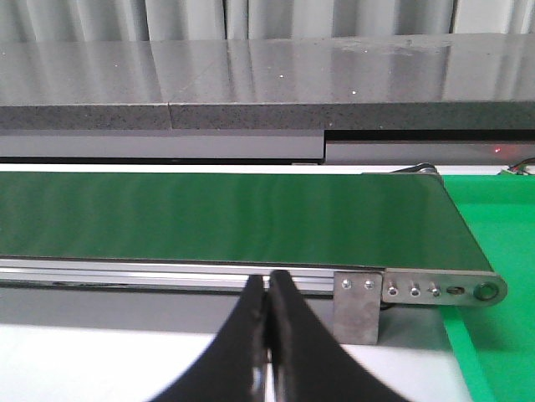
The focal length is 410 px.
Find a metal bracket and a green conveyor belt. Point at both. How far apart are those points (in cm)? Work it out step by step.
Metal bracket: at (357, 289), depth ≈ 29.7 cm
Green conveyor belt: at (496, 204), depth ≈ 48.7 cm
Offset in the image plane ≈ 21.3 cm
Depth offset = 48.7 - 29.7 = 19.0 cm
Straight-line distance = √(offset in the image plane² + depth offset²) = √(21.3² + 19.0²) = 28.5 cm
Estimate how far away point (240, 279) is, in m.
0.307
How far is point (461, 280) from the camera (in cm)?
28.3
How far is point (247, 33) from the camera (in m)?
1.185
